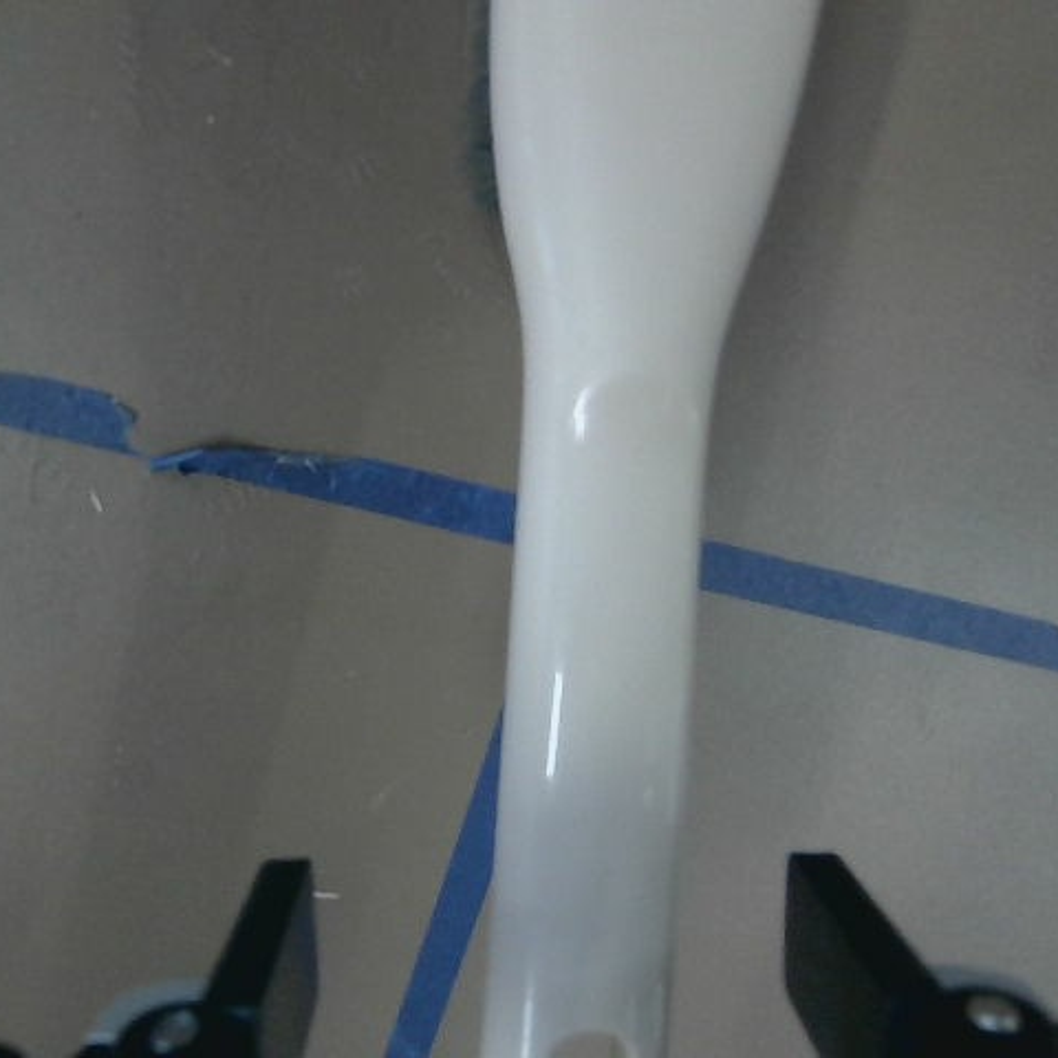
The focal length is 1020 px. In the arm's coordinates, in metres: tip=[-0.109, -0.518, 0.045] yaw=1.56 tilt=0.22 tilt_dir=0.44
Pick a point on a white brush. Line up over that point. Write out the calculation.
White brush: at (640, 111)
Spot straight below the gripper: (508, 751)
Offset right in the image ≈ 0.008 m
Offset up in the image ≈ 0.115 m
Image right, in the arm's axes = (cos(yaw), sin(yaw)) = (cos(1.56), sin(1.56)) = (0.011, 1.000)
Image up, in the arm's axes = (-sin(yaw), cos(yaw)) = (-1.000, 0.011)
Move = offset right * image right + offset up * image up = 0.008 * (0.011, 1.000) + 0.115 * (-1.000, 0.011) = (-0.115, 0.009) m
Goal = tip + move = (-0.109, -0.518) + (-0.115, 0.009) = (-0.224, -0.509) m
Length of the move = sqrt((-0.115)^2 + 0.009^2) = 0.115 m
Lined up already (within 0.02 m)? 0.115 >= 0.02, so no
